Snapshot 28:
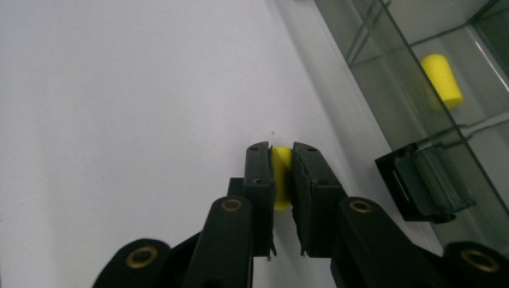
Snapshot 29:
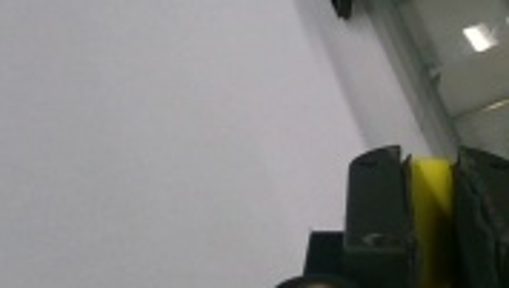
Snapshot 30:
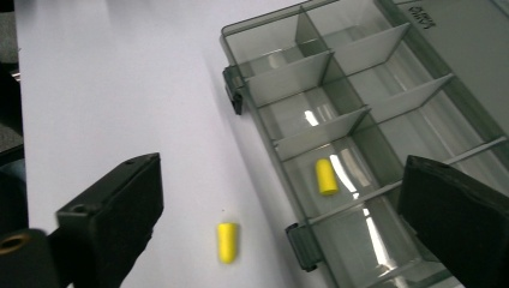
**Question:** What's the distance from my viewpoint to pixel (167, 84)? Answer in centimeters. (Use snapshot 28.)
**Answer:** 12.7

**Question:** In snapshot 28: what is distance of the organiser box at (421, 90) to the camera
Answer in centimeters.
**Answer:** 7.9

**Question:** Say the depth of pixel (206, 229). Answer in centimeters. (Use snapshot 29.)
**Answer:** 19.9

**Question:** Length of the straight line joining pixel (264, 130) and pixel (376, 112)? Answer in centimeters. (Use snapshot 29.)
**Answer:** 3.7

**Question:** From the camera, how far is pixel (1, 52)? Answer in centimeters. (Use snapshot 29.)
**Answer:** 23.5

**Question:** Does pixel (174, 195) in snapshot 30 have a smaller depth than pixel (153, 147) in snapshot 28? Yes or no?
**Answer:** No

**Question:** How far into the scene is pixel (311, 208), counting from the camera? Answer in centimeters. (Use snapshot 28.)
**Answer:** 6.9

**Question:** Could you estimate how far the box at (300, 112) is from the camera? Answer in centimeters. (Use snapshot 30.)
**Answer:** 20.6

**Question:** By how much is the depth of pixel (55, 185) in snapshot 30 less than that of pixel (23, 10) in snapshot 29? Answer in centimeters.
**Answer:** 4.6

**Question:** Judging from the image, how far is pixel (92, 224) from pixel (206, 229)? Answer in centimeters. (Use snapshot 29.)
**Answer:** 3.7

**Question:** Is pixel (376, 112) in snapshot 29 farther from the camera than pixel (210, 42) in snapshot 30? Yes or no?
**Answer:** No

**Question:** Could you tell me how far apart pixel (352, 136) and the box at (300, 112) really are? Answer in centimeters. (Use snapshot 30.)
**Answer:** 4.3

